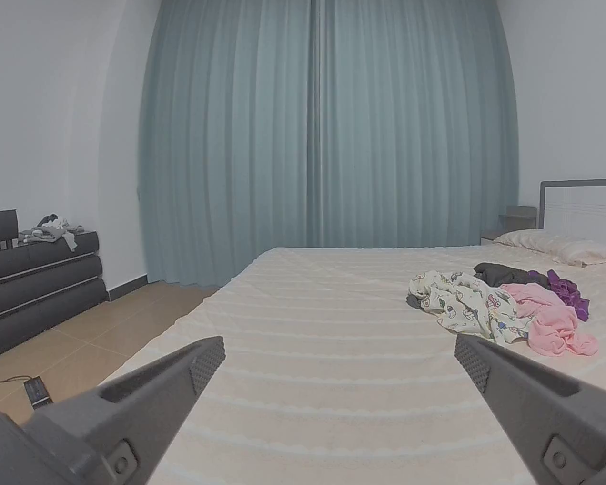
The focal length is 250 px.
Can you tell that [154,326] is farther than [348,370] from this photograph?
Yes

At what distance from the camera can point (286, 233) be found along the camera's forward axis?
1.92m

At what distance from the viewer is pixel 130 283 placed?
199.6 cm

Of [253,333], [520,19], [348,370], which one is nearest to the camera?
[348,370]

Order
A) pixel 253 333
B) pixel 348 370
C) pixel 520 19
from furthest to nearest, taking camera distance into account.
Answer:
pixel 520 19 → pixel 253 333 → pixel 348 370

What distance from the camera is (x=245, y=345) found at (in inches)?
22.39

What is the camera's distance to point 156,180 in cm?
199.7

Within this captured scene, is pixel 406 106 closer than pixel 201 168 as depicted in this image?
Yes

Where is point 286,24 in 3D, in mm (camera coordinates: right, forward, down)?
(-196, 1588, -1778)

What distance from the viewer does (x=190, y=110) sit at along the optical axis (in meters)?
1.84

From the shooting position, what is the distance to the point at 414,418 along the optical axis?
314 millimetres

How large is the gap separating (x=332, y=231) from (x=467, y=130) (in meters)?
1.36

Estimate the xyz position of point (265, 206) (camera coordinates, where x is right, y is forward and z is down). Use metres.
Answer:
(-0.293, 1.906, -0.277)

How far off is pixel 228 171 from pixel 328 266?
3.986 feet

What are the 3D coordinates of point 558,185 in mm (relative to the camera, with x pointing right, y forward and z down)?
(1743, 1119, -356)

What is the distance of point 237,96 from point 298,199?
98.0 cm

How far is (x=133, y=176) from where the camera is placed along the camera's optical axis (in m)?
1.95

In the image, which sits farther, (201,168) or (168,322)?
(201,168)

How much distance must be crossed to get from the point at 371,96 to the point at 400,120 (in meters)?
0.29

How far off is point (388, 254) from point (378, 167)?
0.73 metres

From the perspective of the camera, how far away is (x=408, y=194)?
1725mm

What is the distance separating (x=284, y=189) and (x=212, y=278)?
3.258ft

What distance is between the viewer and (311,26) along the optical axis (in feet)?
5.18
